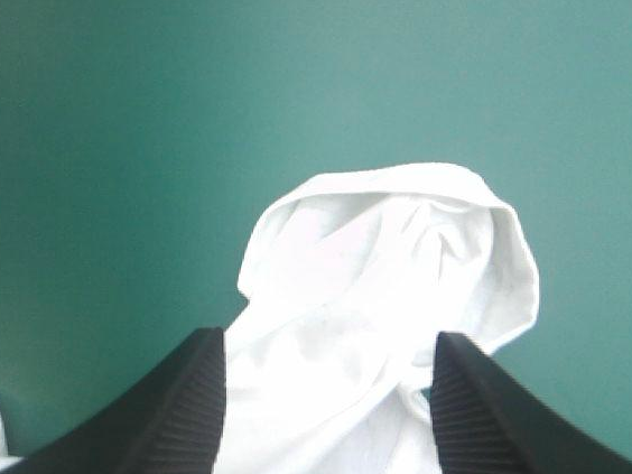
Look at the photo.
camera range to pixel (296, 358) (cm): 22.0
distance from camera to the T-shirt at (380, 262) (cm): 21.5
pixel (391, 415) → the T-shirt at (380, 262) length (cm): 6.1
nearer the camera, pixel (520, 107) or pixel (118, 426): pixel (118, 426)
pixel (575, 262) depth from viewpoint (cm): 21.2
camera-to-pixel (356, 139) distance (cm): 22.1
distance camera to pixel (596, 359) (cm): 21.2
